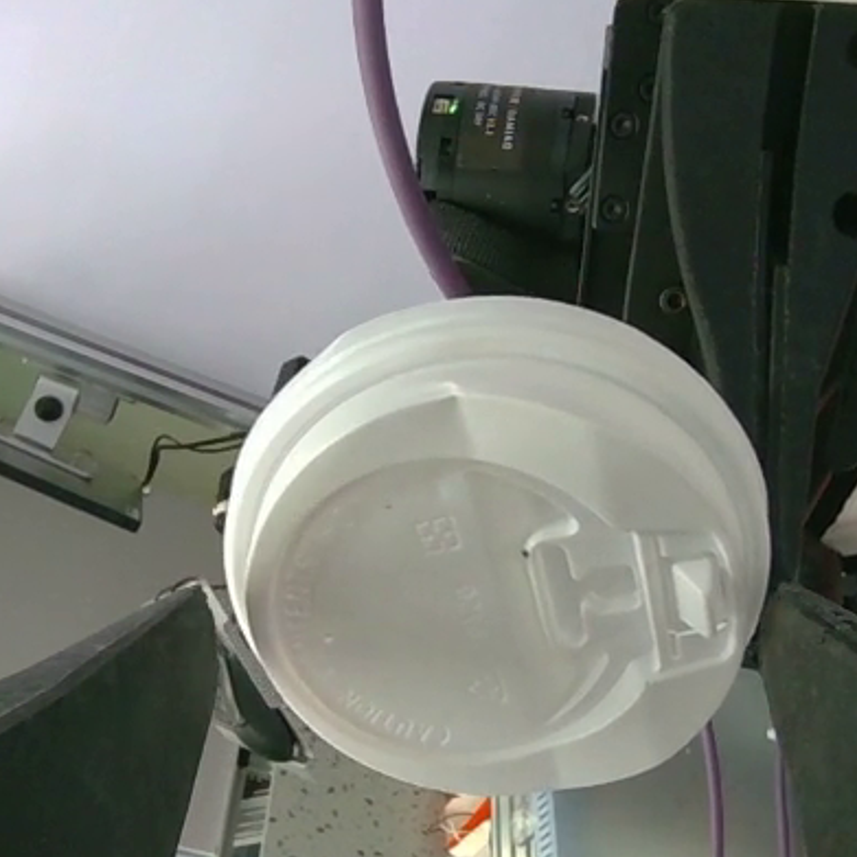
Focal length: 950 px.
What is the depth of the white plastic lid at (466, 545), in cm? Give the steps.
True span ≈ 8.1 cm
Endpoints: (224, 545), (768, 545)
Apparent span = 768 − 224 = 544 px
Distance = focal length × true span ÷ apparent span = 950 × 8.1 ÷ 544 = 14.1 cm
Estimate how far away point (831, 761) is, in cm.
11.5
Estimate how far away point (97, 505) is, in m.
0.720
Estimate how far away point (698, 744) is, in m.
0.789
